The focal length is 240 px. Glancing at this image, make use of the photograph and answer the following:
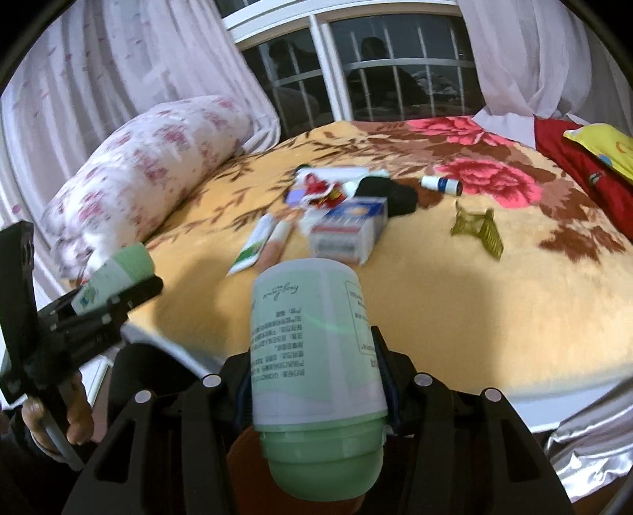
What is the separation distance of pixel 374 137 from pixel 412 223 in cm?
40.8

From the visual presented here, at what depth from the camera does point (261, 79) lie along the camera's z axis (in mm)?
721

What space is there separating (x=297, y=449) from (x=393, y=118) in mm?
898

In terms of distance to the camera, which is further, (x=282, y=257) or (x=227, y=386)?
(x=282, y=257)

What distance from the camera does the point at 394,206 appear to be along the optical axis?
28.8 cm

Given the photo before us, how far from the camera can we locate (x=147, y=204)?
0.398 m

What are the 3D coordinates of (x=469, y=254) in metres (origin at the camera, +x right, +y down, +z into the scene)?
(0.141, -0.005, 0.194)

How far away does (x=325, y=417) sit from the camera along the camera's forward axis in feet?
0.196

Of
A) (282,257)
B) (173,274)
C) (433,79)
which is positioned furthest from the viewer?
(433,79)

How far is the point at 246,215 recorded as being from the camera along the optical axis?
1.287 ft

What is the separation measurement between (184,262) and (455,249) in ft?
1.062

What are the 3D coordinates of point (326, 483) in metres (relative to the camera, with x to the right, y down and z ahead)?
(0.003, 0.071, 0.053)

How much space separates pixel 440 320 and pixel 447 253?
78mm

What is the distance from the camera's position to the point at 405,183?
36.2cm

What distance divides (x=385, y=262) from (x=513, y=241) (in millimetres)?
145

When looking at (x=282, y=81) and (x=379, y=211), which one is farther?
(x=282, y=81)

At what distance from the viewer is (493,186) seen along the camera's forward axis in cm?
30.9

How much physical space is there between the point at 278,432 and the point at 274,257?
188 millimetres

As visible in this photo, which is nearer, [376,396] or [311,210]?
[376,396]

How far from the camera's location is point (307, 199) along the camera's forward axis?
32.3 centimetres

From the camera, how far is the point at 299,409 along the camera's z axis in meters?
0.062

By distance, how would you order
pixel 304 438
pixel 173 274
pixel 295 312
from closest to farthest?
1. pixel 304 438
2. pixel 295 312
3. pixel 173 274

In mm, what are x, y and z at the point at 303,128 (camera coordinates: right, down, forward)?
(-51, -495, 841)
